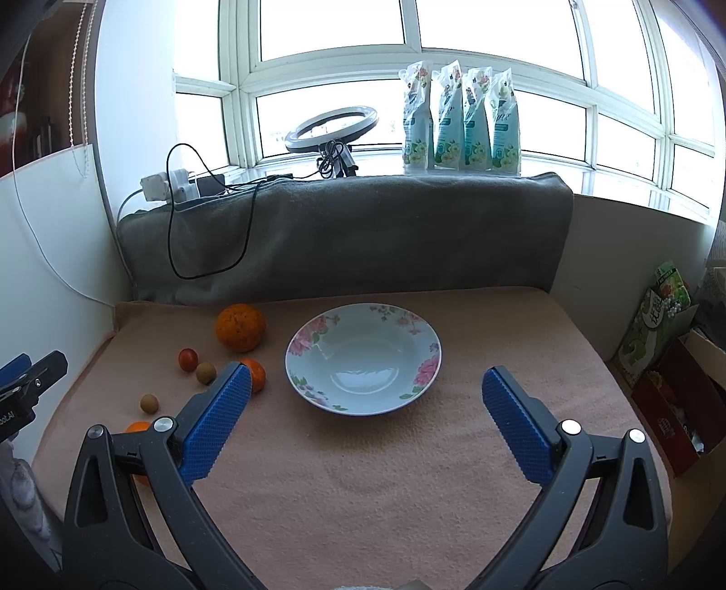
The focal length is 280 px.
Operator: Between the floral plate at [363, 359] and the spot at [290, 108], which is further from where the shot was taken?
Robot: The spot at [290, 108].
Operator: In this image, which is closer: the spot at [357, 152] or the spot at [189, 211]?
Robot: The spot at [189, 211].
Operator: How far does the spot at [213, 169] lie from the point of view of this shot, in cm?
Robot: 88.1 cm.
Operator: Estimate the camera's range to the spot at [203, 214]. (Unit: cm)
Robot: 35.9 cm.
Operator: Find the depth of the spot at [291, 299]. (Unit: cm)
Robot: 43.2 cm.
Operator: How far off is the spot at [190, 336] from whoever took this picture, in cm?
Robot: 38.9 cm.
